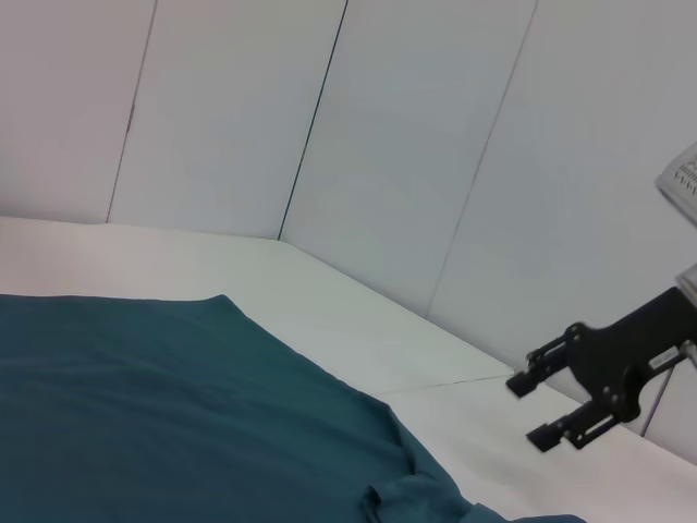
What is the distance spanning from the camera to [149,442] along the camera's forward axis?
507 mm

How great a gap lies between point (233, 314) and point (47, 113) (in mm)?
399

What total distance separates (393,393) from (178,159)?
0.582 m

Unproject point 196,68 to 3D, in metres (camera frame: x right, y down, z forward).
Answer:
(-0.229, -0.312, 1.058)

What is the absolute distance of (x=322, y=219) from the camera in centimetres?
127.2

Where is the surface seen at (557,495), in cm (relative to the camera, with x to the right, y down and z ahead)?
(20.4, 21.8, 63.4)

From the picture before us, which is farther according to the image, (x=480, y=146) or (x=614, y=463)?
(x=480, y=146)

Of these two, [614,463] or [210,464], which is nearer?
[210,464]

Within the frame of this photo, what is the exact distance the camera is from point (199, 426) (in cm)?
55.0

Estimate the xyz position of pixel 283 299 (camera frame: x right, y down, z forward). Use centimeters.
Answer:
(-8.4, 5.0, 96.8)

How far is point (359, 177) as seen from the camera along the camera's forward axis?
1.202 meters

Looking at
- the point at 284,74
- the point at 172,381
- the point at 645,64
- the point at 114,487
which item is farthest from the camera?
the point at 284,74

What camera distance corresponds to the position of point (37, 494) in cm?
41.5

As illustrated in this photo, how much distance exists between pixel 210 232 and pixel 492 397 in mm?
616

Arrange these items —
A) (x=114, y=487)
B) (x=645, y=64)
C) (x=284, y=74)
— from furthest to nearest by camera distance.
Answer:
1. (x=284, y=74)
2. (x=645, y=64)
3. (x=114, y=487)

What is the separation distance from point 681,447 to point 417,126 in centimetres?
61.2

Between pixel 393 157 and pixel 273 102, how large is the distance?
0.239m

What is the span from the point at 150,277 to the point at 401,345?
1.157ft

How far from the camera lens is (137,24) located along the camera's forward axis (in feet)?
3.171

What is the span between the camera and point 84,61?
0.939 metres

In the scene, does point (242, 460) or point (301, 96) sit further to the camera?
point (301, 96)

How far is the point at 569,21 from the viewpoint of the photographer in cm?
93.4

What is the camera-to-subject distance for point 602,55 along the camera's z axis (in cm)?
90.4
